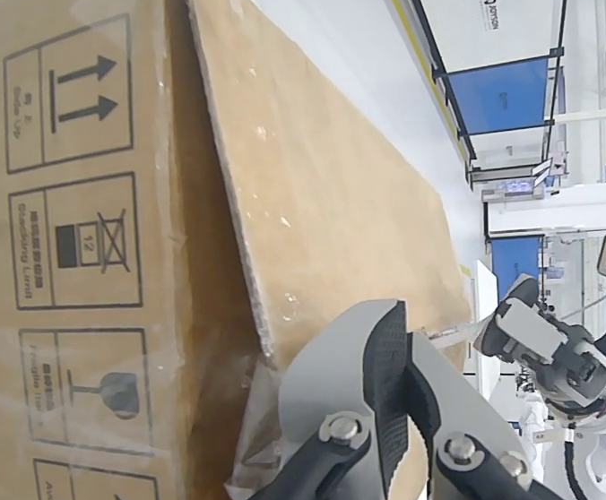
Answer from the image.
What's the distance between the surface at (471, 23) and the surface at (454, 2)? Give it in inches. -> I get 10.2 in.
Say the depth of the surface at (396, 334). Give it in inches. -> Roughly 4.5 in from the viewpoint.
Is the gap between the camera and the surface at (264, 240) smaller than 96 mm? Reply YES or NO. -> NO
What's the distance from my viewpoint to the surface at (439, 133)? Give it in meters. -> Approximately 4.182 m.
